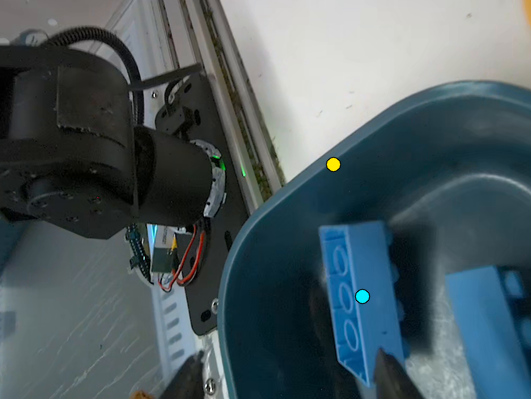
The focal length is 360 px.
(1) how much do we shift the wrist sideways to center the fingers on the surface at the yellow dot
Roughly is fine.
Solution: 2 cm to the right
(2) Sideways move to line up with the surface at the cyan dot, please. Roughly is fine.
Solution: 3 cm to the right
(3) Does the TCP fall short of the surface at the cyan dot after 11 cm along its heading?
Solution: no
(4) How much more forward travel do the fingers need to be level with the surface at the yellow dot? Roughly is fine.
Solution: 7 cm
